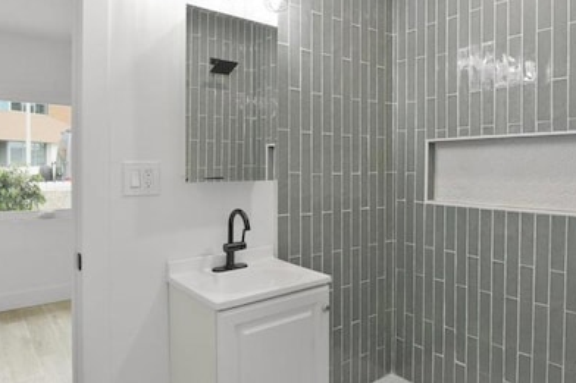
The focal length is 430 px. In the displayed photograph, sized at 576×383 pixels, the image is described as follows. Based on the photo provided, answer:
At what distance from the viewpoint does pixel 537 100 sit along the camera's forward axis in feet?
5.79

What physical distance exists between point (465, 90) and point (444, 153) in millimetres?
361

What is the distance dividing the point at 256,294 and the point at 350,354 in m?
1.09

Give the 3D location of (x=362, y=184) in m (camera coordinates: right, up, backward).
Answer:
(0.42, 0.04, -2.37)

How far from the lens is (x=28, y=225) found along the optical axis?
4.31 meters

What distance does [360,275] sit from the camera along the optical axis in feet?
7.85

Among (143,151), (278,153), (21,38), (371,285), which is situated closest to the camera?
(143,151)

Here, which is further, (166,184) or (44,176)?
(44,176)

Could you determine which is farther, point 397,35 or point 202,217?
point 397,35

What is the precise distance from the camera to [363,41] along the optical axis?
2.31m

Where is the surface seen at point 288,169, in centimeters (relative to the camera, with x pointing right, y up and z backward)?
(1, 11, -211)

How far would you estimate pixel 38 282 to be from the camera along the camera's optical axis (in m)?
4.37

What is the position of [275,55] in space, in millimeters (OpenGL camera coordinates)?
(-52, 651, -2020)

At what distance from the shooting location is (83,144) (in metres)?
1.63

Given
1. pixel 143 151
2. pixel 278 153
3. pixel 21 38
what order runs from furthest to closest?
pixel 21 38
pixel 278 153
pixel 143 151

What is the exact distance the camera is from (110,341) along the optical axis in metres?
1.72

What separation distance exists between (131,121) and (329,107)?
968 mm

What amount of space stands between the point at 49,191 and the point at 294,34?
11.3 ft

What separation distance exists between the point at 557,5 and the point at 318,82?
3.73 feet

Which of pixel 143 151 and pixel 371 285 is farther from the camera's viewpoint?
pixel 371 285

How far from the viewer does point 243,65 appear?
1.91 m

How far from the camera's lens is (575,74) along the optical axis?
1637 mm

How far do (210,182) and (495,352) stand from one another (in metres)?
1.56
